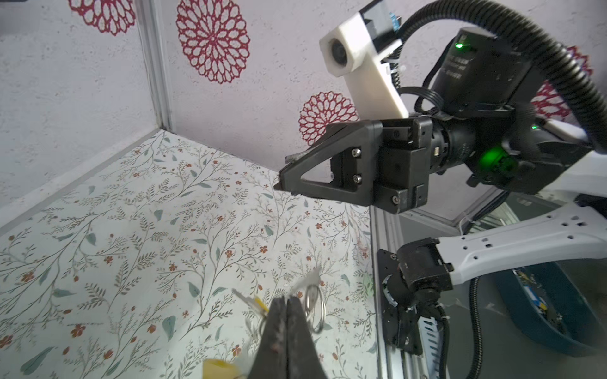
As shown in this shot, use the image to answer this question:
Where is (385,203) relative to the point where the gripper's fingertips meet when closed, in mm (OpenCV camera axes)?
(82, -39, 80)

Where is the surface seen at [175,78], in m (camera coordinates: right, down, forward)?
(-0.337, -0.314, 0.656)

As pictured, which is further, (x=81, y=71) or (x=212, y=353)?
(x=81, y=71)

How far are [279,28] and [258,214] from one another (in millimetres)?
425

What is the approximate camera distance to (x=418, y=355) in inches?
15.35

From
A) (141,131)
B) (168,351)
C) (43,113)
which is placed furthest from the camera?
(141,131)

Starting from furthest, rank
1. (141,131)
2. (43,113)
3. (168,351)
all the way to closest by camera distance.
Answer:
1. (141,131)
2. (43,113)
3. (168,351)

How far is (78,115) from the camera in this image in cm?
49.2

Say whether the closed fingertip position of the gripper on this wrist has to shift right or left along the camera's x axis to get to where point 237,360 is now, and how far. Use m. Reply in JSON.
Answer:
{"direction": "left", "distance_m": 0.073}

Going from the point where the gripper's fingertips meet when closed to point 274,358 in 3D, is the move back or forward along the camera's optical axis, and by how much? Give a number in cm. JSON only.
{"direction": "back", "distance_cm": 3.2}

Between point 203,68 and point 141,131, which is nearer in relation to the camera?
point 203,68

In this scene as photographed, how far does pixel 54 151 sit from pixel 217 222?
383mm

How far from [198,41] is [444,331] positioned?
0.858 m

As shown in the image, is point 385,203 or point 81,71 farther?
point 81,71

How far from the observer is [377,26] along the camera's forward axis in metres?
0.154

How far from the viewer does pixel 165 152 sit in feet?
2.051

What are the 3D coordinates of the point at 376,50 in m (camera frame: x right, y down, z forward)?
(0.068, -0.096, 0.159)

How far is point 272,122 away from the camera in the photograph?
25.87 inches

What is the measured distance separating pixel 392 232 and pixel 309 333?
1.982 ft

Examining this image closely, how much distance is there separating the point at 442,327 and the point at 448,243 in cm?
19.7

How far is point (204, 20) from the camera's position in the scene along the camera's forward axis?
542mm

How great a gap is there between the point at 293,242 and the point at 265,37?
0.477 meters

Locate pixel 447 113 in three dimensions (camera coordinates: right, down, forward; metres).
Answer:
(0.145, -0.062, 0.189)

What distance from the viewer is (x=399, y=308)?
17.06 inches

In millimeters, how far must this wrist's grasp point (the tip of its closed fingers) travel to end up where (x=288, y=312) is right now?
16

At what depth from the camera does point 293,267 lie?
463 mm

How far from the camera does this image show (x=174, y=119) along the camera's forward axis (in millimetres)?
747
